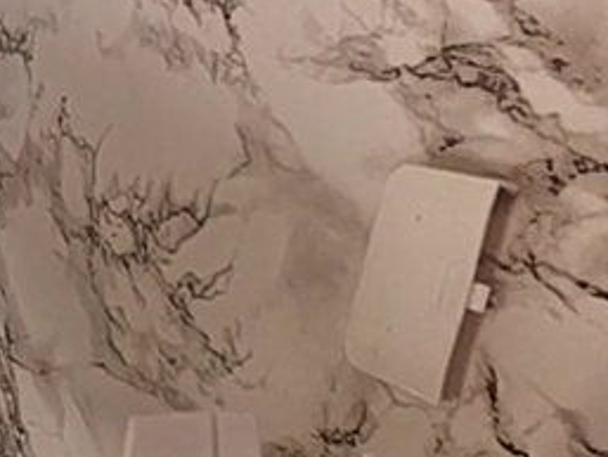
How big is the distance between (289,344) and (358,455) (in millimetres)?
43

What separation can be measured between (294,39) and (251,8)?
0.100 feet

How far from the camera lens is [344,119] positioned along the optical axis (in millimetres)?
242

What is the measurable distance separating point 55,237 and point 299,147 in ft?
0.535

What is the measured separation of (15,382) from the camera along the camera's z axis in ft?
1.238

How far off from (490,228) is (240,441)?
0.121 m

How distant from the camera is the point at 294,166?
0.255m

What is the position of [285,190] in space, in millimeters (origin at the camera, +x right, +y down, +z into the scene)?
(-6, -12, 257)

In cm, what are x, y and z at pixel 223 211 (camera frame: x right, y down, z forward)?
(-2.8, -0.6, 27.8)

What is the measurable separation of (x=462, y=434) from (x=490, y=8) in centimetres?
10.9

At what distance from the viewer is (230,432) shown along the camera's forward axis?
92 mm

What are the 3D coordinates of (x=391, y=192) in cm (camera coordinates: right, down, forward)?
(2.3, -0.9, 21.1)

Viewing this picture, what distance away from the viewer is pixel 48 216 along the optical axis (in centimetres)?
38.0

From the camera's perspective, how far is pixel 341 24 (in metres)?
0.249

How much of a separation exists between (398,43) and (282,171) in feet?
0.187

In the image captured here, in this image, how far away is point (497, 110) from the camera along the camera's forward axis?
202mm

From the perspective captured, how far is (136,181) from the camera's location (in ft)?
1.061

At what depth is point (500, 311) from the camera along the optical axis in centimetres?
19.2
